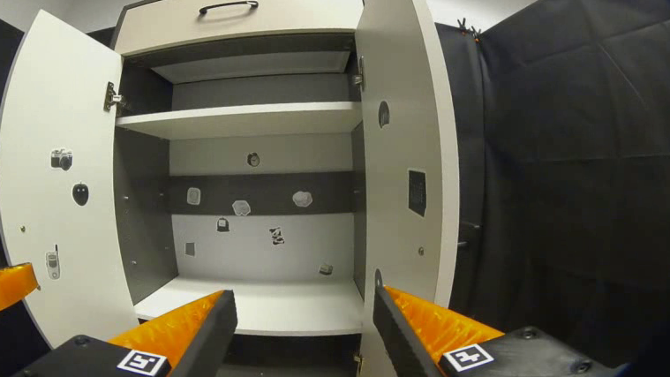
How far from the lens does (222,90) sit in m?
0.66

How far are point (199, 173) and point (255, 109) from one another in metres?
0.35

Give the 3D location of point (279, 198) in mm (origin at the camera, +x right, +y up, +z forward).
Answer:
(-142, -29, 717)

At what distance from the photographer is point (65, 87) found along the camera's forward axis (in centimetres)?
24.1

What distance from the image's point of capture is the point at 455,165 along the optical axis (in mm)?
189

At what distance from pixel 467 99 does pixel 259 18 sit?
36.76 inches

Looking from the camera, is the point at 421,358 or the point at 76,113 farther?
the point at 76,113

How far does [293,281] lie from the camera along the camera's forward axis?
0.72 metres

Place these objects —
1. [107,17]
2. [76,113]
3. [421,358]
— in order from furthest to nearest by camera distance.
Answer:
[107,17] > [76,113] > [421,358]

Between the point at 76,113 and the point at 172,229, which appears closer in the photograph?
the point at 76,113

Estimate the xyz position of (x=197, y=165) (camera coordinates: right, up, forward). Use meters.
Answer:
(-0.360, 0.064, 0.678)

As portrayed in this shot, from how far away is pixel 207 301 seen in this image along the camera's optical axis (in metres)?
0.13

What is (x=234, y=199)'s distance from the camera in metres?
0.70

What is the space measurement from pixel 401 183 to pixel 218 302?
8.28 inches

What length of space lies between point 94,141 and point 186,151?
0.34 m

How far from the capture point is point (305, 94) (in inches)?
27.53

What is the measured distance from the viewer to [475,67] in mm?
1048

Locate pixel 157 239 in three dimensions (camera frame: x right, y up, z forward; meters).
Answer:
(-0.417, -0.149, 0.572)

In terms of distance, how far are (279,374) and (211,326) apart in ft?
2.02

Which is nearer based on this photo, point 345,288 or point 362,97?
point 362,97

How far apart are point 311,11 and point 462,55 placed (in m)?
0.93

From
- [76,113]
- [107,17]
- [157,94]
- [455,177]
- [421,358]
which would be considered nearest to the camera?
[421,358]

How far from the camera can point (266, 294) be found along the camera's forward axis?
2.008 feet
